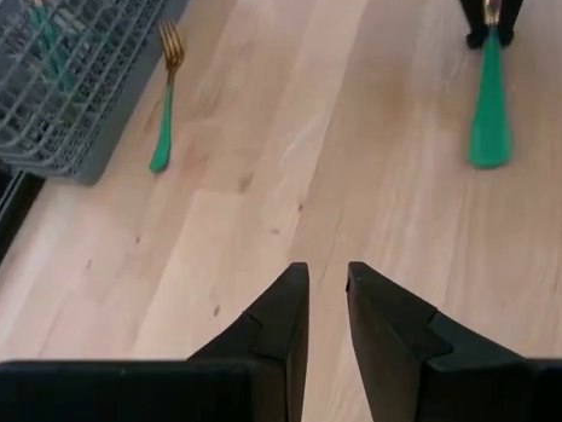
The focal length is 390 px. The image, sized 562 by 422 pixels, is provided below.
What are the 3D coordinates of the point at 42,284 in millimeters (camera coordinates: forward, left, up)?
(332, 201, -62)

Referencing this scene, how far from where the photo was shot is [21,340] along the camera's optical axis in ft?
1.02

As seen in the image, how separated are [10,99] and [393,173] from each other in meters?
0.28

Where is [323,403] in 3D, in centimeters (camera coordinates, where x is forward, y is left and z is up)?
(19.2, -2.1, -9.6)

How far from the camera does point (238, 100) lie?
324 millimetres

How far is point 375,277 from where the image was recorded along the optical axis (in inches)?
3.77

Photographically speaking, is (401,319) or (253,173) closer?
(401,319)

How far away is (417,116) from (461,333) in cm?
20.3

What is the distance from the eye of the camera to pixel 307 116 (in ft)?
0.93

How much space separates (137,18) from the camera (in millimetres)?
377

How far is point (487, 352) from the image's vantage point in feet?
0.20

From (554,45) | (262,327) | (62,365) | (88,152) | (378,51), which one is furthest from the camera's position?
(88,152)

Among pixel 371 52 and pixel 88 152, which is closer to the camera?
pixel 371 52

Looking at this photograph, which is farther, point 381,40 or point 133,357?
point 381,40

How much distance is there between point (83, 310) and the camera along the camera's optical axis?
293 millimetres

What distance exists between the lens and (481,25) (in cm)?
24.1

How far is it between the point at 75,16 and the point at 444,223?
0.33m

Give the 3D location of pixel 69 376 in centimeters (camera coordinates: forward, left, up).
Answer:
(3.4, 1.8, -1.4)

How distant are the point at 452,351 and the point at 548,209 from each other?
0.17 metres

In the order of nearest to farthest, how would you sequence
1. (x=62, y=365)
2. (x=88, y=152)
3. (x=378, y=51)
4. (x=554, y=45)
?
(x=62, y=365) → (x=554, y=45) → (x=378, y=51) → (x=88, y=152)

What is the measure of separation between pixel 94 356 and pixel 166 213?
111 mm

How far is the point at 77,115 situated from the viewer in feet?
1.12
